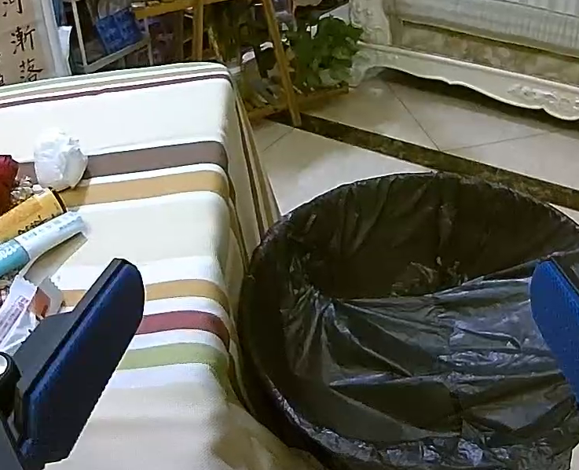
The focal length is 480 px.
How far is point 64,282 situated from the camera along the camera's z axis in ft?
0.826

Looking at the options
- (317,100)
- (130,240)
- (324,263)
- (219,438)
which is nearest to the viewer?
(219,438)

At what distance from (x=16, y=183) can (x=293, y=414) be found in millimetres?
238

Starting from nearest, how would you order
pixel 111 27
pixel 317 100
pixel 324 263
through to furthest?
pixel 324 263 < pixel 111 27 < pixel 317 100

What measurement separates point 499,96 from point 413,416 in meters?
1.425

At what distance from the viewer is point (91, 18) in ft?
4.493

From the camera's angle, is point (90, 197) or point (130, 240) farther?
point (90, 197)

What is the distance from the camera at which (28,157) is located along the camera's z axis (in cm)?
35.6

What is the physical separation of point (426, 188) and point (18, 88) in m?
0.452

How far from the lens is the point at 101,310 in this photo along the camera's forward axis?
99 millimetres

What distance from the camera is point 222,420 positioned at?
19.4cm

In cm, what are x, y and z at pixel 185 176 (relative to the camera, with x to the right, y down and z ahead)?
(-7.1, -3.8, 32.2)

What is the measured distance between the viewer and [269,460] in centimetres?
22.2

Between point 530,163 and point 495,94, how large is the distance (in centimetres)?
29.7

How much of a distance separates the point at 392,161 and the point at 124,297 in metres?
1.367

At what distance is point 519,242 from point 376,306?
0.136m

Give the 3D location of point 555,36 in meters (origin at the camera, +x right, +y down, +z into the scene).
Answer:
(0.798, -0.567, 1.204)

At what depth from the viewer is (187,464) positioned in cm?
17.4

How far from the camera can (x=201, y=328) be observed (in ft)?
0.740

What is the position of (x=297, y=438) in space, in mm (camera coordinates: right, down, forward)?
(2, 121, 269)

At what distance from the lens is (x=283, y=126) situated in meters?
1.594

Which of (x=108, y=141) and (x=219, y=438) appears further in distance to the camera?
(x=108, y=141)

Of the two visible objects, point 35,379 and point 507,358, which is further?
point 507,358
